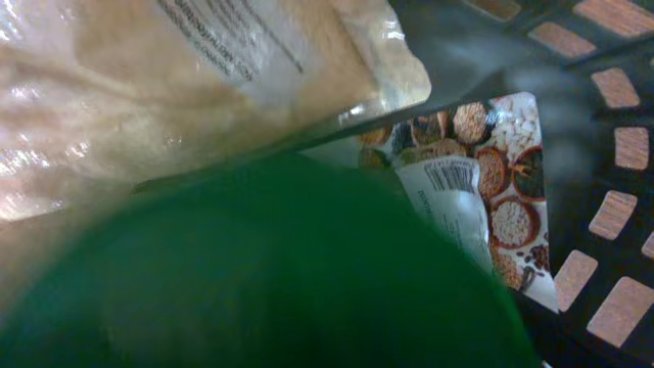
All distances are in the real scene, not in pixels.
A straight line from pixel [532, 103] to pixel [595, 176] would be 4 centimetres long.
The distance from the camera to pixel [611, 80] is 13 centimetres.
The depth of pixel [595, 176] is 15 centimetres.
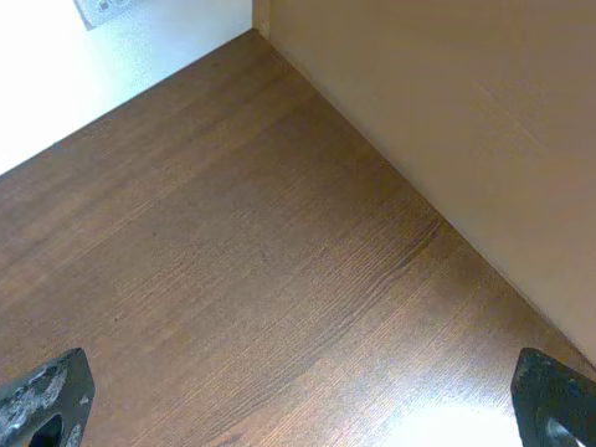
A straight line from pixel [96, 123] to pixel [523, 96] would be 50 centimetres long.
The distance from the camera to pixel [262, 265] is 50 centimetres.
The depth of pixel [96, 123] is 54 centimetres.
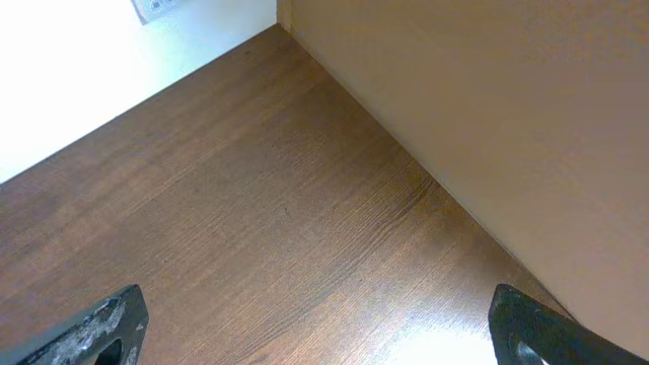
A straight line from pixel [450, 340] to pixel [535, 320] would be 46 centimetres long.
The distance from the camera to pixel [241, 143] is 53 centimetres.
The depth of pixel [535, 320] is 7 centimetres.
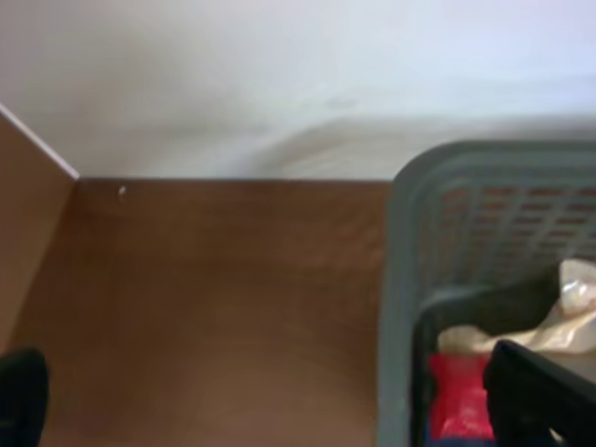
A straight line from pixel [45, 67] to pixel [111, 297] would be 35 centimetres long.
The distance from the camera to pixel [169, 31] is 45 centimetres.
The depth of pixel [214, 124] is 58 centimetres.
